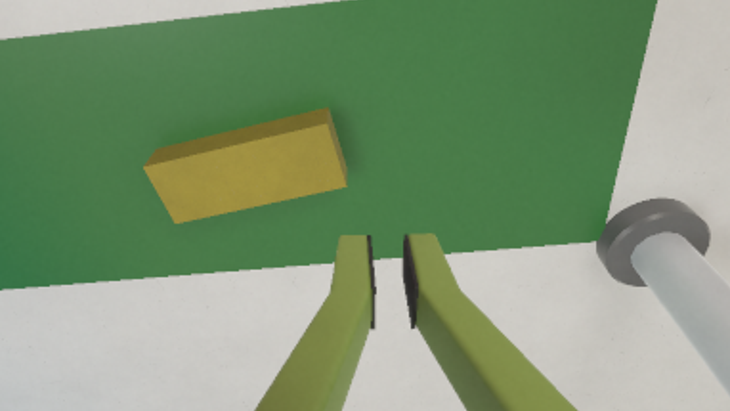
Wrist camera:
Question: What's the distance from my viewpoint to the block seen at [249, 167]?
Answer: 355 mm

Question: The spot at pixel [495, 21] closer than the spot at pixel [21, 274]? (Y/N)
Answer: Y

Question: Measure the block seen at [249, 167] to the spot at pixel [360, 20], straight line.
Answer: 138 mm

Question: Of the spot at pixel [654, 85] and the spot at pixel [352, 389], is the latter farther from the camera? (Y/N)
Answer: Y

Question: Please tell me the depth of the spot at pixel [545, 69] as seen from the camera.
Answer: 348 mm

